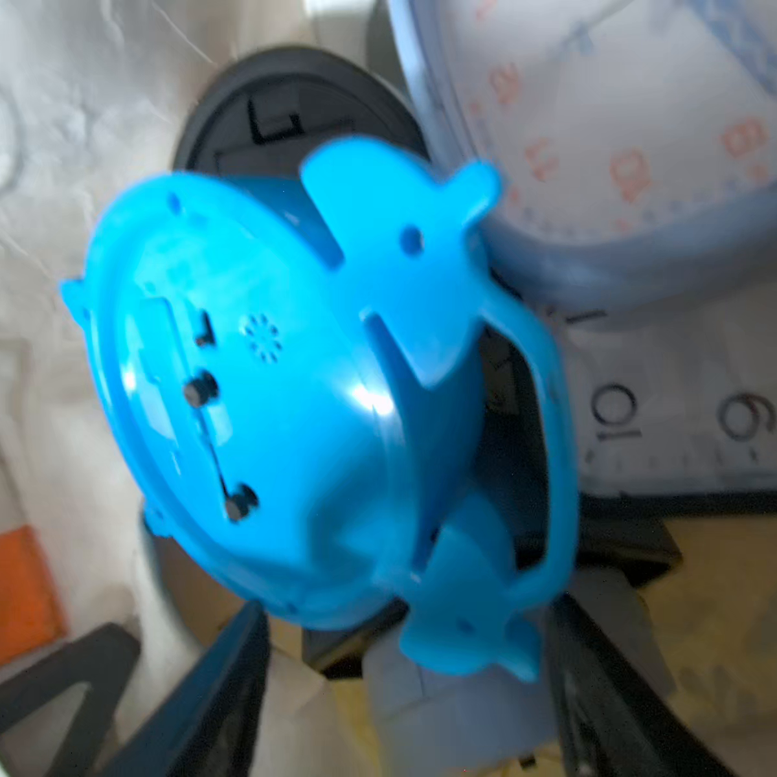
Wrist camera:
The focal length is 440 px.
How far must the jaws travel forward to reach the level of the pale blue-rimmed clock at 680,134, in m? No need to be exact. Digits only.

0.02

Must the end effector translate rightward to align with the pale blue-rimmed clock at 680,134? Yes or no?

Yes.

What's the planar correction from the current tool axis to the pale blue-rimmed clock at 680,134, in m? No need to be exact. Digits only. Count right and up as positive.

[0.05, 0.09]

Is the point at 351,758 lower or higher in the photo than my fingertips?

Lower.

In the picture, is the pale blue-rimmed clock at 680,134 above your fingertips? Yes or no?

Yes.

